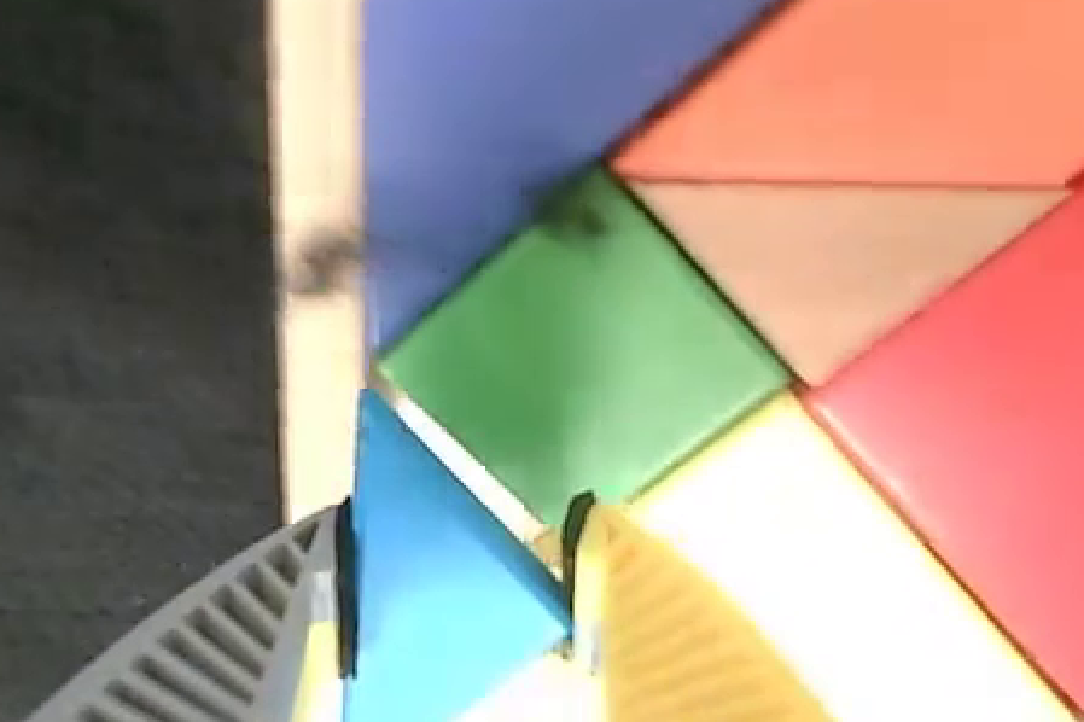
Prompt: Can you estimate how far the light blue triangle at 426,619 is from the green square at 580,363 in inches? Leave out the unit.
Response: 1.4

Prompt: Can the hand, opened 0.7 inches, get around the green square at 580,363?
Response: no

